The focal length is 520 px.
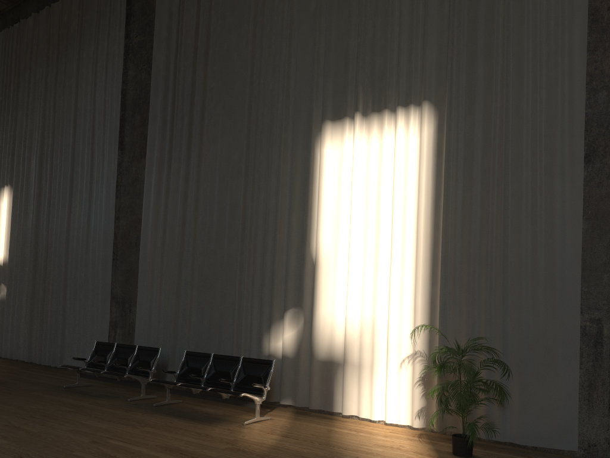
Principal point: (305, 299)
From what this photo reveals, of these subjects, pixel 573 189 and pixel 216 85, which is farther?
pixel 216 85

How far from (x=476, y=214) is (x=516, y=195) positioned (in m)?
0.51

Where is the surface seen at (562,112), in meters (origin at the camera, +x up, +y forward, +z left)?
(2.19, 6.13, -3.01)

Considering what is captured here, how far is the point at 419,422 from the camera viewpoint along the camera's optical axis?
6.89m

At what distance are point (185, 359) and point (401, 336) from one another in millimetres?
3479

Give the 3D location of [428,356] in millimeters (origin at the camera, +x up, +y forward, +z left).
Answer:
(-747, 6936, -1630)

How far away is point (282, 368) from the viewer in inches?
321

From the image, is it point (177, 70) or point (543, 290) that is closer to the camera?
point (543, 290)

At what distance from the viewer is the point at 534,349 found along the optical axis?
20.3 ft

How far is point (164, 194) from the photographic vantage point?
32.4 ft

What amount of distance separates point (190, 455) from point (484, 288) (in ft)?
13.1

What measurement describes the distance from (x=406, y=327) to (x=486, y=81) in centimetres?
331

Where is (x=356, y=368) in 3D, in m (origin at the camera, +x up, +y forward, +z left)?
(-0.99, 7.52, -0.74)

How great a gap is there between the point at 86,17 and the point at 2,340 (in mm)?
7963

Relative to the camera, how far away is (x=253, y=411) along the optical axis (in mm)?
7864

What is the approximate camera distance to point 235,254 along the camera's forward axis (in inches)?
352

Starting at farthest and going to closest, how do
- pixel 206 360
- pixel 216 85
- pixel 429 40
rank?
pixel 216 85 > pixel 206 360 > pixel 429 40

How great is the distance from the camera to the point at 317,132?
319 inches

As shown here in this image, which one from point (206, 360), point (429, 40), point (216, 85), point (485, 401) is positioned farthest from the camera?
point (216, 85)

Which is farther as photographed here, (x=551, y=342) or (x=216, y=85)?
(x=216, y=85)

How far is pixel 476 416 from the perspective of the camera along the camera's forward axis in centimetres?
652

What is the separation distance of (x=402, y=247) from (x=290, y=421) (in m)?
2.86

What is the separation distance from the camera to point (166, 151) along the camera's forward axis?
9967 mm
